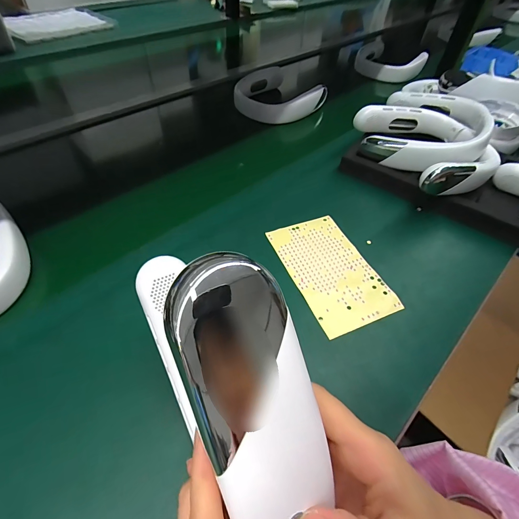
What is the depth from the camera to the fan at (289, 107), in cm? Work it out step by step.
Edge pixels: (238, 81), (314, 112)
Physical size across the view ≈ 20.4 cm
Size in the image = √((314 − 238)² + (112 − 81)²) = 82 px
Focal length ≈ 310 px
Depth = focal length × physical size ÷ size in the image = 310 × 20.4 ÷ 82 = 77.1 cm
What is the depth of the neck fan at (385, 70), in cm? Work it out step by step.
Edge pixels: (357, 52), (421, 72)
Physical size across the view ≈ 20.6 cm
Size in the image = √((421 − 357)² + (72 − 52)²) = 67 px
Depth = focal length × physical size ÷ size in the image = 310 × 20.6 ÷ 67 = 95.3 cm
